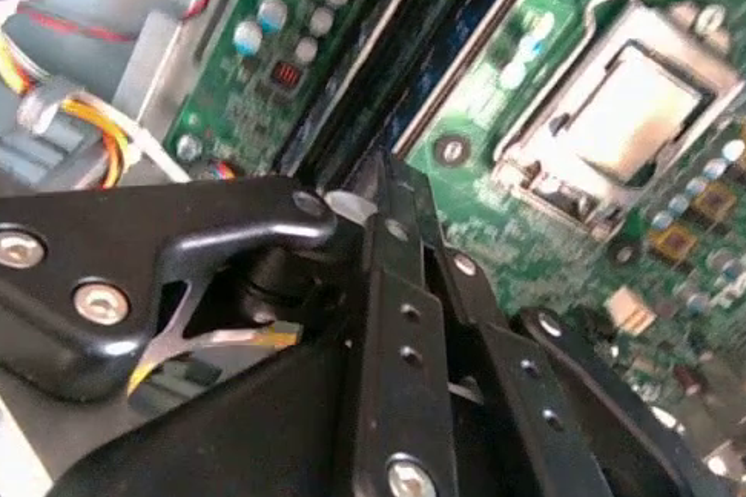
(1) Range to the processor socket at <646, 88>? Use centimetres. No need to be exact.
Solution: approximately 18 cm
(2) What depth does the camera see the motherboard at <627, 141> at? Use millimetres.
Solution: approximately 188 mm
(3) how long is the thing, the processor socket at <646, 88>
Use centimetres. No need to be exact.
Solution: approximately 7 cm
